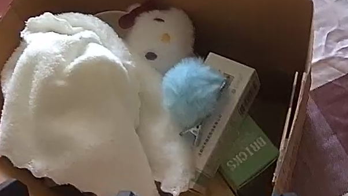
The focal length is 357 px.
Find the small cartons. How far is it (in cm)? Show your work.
Pixel: (242, 151)
Edge pixels: (220, 172), (266, 134)
Size in the image = √((266 − 220)² + (172 − 134)²) = 60 px
True size ≈ 4.3 cm
Distance = focal length × true size ÷ size in the image = 357 × 4.3 ÷ 60 = 25.6 cm
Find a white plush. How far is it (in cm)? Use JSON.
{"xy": [164, 38], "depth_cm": 25.4}
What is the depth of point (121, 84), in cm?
21.2
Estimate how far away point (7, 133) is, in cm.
18.0
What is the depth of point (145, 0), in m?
0.27
